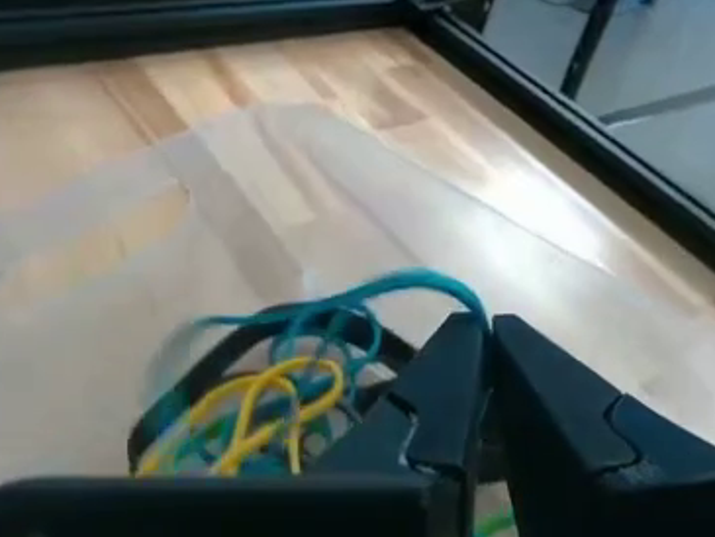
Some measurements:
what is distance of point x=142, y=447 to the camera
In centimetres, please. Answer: roughly 18 centimetres
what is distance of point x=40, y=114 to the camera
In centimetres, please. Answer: roughly 30 centimetres
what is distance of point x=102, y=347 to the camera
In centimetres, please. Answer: roughly 22 centimetres
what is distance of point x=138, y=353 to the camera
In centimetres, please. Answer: roughly 22 centimetres
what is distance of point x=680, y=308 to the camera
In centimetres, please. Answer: roughly 28 centimetres
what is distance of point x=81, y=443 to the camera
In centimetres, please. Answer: roughly 20 centimetres
